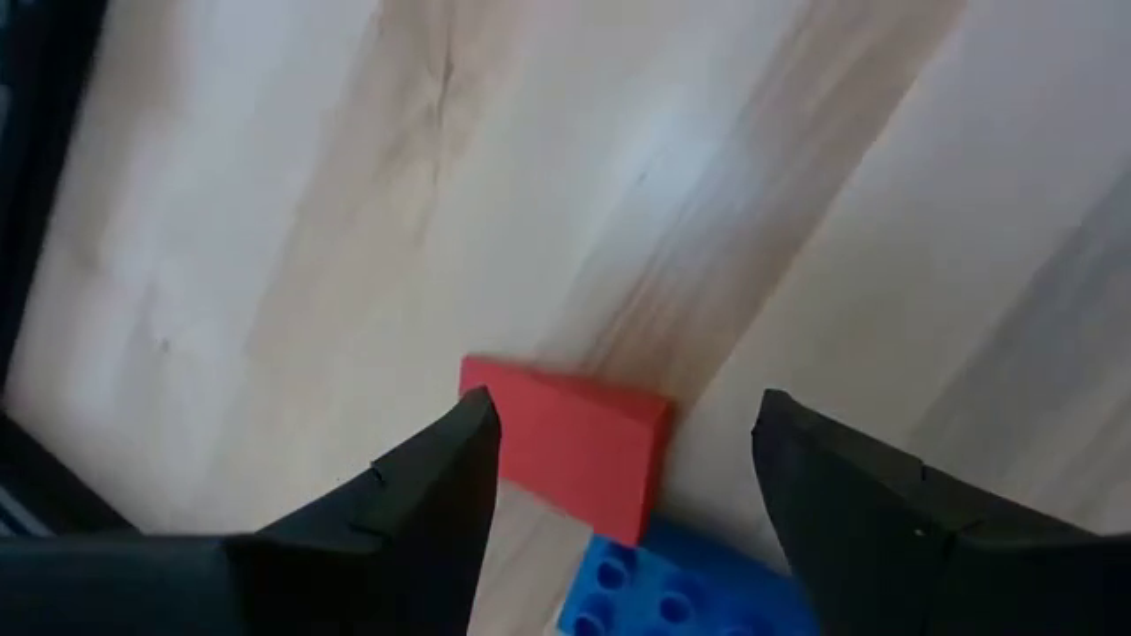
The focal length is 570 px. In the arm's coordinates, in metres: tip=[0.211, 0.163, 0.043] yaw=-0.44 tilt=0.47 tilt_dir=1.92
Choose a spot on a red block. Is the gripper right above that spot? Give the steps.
Red block: pixel (587, 426)
Spot straight below the gripper: (651, 402)
Gap right in the picture ≈ -0.014 m
Gap up in the picture ≈ -0.005 m
Picture right, in the arm's axes = (cos(yaw), sin(yaw)) = (cos(-0.44), sin(-0.44)) = (0.905, -0.426)
Picture up, in the arm's axes = (-sin(yaw), cos(yaw)) = (0.426, 0.905)
Move = gap right * picture right + gap up * picture up = -0.014 * (0.905, -0.426) + (-0.005) * (0.426, 0.905) = (-0.015, 0.001) m
Target = tip + move = (0.211, 0.163) + (-0.015, 0.001) = (0.196, 0.164) m
Length of the move = sqrt((-0.015)^2 + 0.001^2) = 0.015 m
Lined up (within 0.02 m)? 0.015 < 0.02, so yes
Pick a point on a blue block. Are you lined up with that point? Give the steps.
Blue block: pixel (677, 585)
Spot straight below the gripper: (651, 402)
Gap right in the picture ≈ 0.007 m
Gap up in the picture ≈ -0.041 m
Picture right, in the arm's axes = (cos(yaw), sin(yaw)) = (cos(-0.44), sin(-0.44)) = (0.905, -0.426)
Picture up, in the arm's axes = (-sin(yaw), cos(yaw)) = (0.426, 0.905)
Move = gap right * picture right + gap up * picture up = 0.007 * (0.905, -0.426) + (-0.041) * (0.426, 0.905) = (-0.011, -0.040) m
Target = tip + move = (0.211, 0.163) + (-0.011, -0.040) = (0.200, 0.123) m
Length of the move = sqrt((-0.011)^2 + (-0.040)^2) = 0.041 m
Lined up (within 0.02 m)? 0.041 >= 0.02, so no
